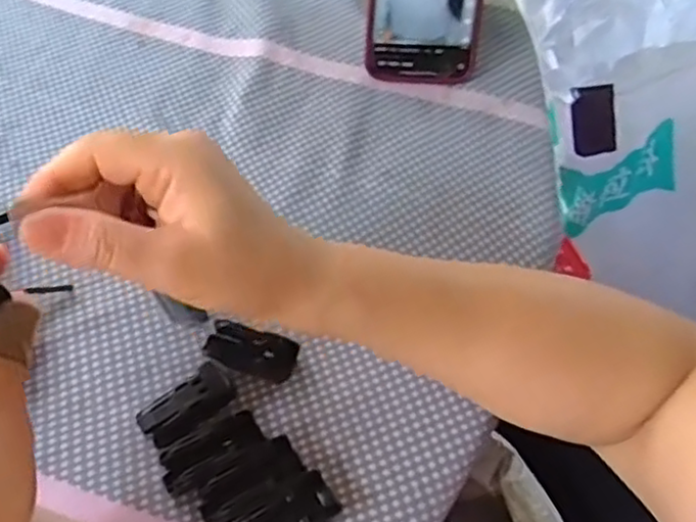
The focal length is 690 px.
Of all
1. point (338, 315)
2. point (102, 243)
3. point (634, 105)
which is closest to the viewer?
point (102, 243)

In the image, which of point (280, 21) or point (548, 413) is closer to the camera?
point (548, 413)

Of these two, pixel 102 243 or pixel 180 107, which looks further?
pixel 180 107

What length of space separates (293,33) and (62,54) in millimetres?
171

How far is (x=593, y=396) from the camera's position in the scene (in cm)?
34.6

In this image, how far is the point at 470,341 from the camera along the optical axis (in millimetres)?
329

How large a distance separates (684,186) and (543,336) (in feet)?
2.54

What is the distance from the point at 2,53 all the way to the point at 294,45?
21.5cm

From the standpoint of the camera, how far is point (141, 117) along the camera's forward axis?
17.74 inches

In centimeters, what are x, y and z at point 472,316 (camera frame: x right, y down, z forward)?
(5.6, 2.4, 32.4)

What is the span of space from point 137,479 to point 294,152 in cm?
21.6

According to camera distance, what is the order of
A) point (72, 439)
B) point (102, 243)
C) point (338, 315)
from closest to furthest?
1. point (102, 243)
2. point (338, 315)
3. point (72, 439)

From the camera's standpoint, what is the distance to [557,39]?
99.3cm

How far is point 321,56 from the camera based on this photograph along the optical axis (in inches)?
19.55

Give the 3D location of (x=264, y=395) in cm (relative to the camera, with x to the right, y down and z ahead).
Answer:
(-4.2, 6.6, 34.8)

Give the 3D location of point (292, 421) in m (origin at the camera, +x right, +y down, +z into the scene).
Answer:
(-0.027, 0.077, 0.342)

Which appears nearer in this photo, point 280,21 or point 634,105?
point 280,21

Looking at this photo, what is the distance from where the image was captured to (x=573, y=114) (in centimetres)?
87.3

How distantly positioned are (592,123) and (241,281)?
72.4cm

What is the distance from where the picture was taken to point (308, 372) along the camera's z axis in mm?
357

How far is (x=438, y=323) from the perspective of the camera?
320 mm

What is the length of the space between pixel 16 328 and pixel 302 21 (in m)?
0.35

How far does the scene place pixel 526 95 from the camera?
0.49m
